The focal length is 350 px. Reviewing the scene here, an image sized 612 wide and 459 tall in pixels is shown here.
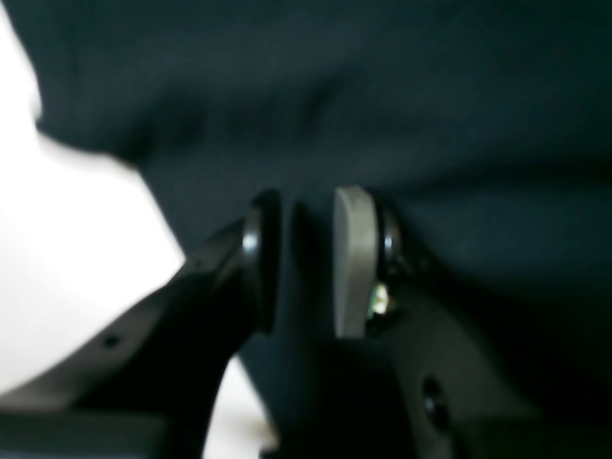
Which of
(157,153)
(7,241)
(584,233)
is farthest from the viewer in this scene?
(7,241)

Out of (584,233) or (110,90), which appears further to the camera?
(110,90)

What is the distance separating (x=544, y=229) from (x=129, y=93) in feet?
0.49

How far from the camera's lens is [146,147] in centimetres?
13.5

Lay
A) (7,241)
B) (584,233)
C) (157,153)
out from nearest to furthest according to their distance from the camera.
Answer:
(584,233) < (157,153) < (7,241)

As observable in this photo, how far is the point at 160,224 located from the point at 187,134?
0.04 meters

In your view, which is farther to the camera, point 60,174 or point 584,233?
point 60,174

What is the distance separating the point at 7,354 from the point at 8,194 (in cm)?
10.9

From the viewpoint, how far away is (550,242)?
9.9cm

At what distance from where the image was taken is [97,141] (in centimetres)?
14.2

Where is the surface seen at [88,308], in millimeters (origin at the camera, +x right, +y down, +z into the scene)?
(-112, 41, 180)

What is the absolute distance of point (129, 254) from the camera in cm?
16.0

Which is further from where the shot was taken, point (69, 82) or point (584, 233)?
point (69, 82)

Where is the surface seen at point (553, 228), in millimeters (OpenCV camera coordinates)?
(72, 0, 99)

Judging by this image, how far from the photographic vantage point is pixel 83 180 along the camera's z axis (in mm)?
160

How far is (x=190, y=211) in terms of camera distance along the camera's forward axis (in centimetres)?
13.6

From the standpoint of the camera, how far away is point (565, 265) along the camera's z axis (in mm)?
99

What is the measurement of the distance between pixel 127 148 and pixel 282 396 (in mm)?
116

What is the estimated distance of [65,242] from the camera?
0.574 ft

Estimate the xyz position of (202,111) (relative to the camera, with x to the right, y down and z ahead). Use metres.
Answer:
(-0.037, -0.042, 0.125)

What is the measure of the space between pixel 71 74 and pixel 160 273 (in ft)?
0.30

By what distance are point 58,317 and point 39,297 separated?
0.051 ft

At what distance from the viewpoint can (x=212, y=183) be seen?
0.13 metres
